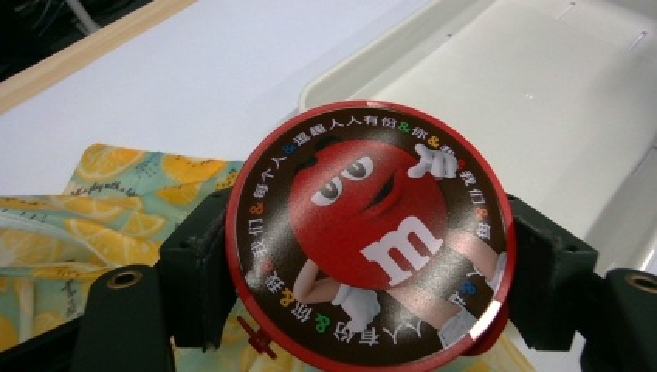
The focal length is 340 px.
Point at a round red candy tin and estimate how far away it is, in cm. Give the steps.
Pixel: (371, 244)
Edges: (227, 235), (513, 235)
Apparent size = 513 − 227 = 286 px
Real size ≈ 6.5 cm
Depth = focal length × real size ÷ apparent size = 340 × 6.5 ÷ 286 = 7.7 cm
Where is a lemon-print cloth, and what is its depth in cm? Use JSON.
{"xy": [95, 228], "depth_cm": 13.7}
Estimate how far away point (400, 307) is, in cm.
6.9
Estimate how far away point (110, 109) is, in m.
0.274
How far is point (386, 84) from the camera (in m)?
0.274
